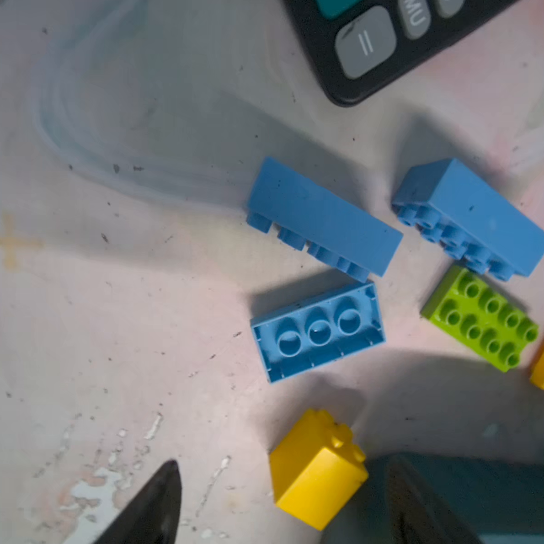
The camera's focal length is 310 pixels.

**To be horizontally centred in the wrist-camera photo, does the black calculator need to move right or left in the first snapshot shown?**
left

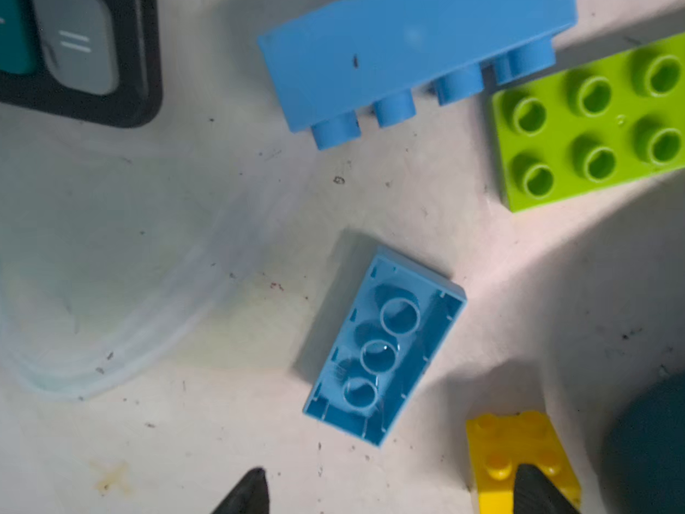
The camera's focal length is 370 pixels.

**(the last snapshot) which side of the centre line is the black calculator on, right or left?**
left

